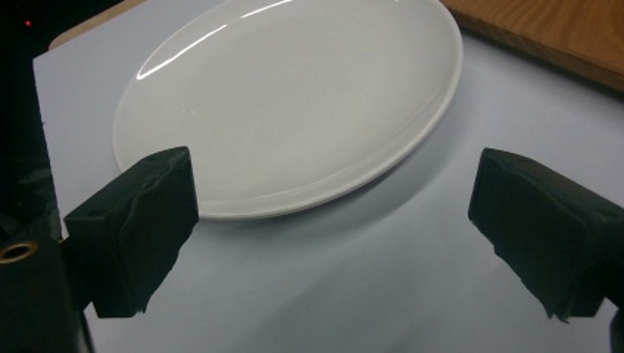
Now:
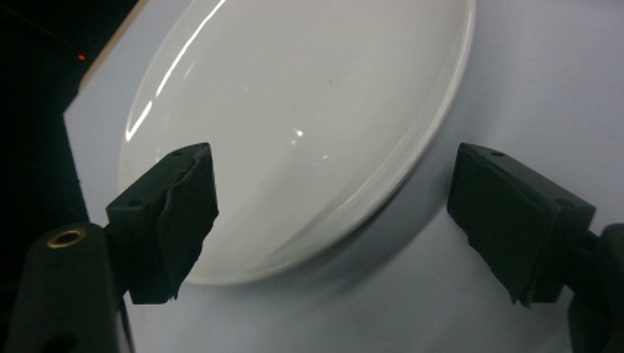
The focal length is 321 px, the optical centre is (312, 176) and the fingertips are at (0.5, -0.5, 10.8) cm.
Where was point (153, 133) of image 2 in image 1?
[149, 105]
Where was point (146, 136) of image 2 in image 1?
[140, 106]
